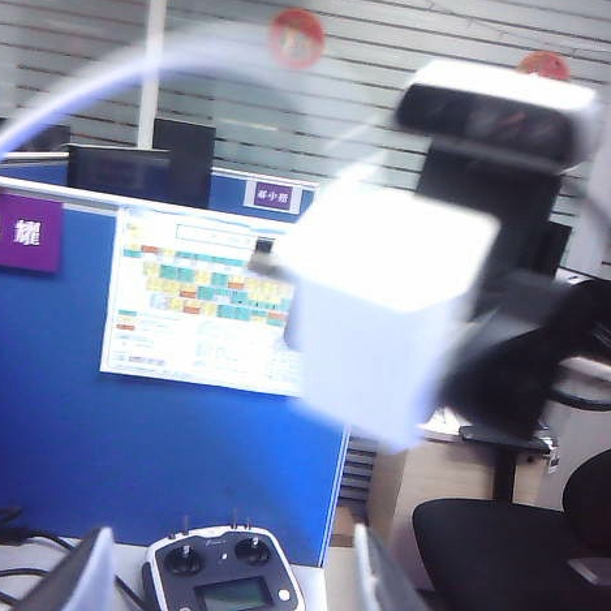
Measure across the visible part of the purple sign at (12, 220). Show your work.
Real span ≈ 7.5 cm
Edge pixels: (6, 264), (16, 196)
Span in the image = sqrt((16 - 6)^2 + (264 - 196)^2) = 69 px
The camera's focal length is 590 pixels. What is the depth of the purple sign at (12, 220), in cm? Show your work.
Distance = focal length * real span / span in the image = 590 * 7.5 / 69 = 64.1 cm
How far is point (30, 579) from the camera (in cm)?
68.7
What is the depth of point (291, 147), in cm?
158.5
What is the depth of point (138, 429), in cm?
69.9
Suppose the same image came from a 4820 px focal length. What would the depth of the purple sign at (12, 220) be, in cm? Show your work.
Distance = focal length * real span / span in the image = 4820 * 7.5 / 69 = 523.9 cm
